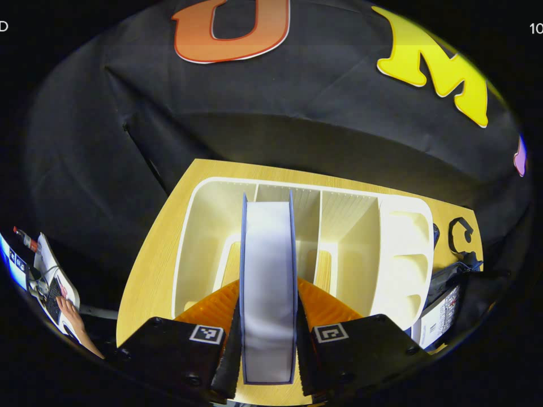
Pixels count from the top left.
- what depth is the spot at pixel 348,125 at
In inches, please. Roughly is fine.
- 12 in
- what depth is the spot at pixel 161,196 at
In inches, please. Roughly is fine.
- 26 in
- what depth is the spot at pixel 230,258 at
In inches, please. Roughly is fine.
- 12 in
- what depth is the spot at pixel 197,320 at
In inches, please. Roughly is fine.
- 3 in
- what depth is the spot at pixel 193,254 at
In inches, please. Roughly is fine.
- 8 in
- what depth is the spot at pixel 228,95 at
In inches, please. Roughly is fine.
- 12 in
